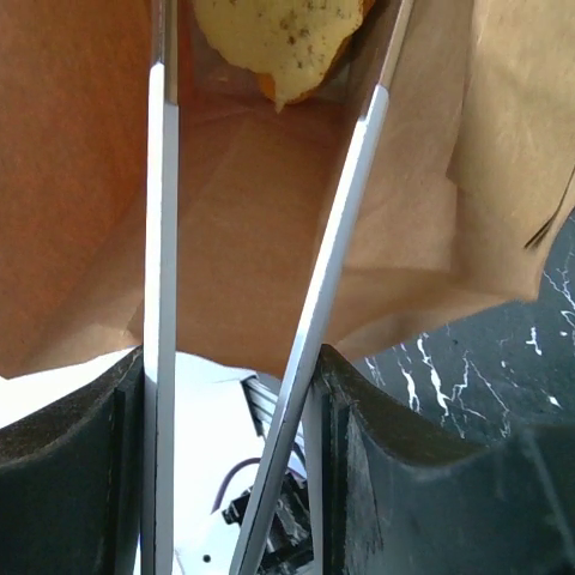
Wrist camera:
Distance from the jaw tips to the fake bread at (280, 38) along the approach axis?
approximately 16.1 cm
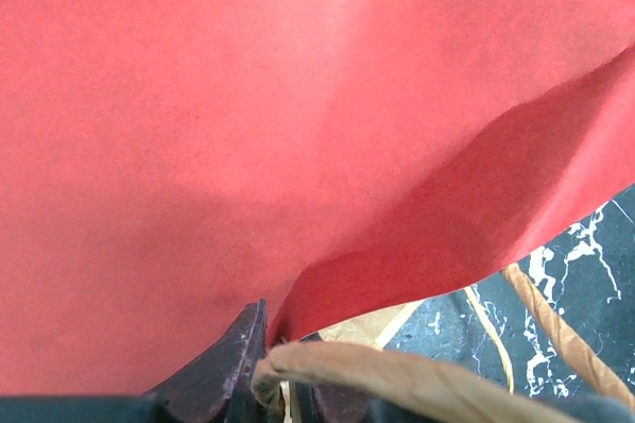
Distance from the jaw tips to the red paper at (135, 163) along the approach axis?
approximately 8.9 cm
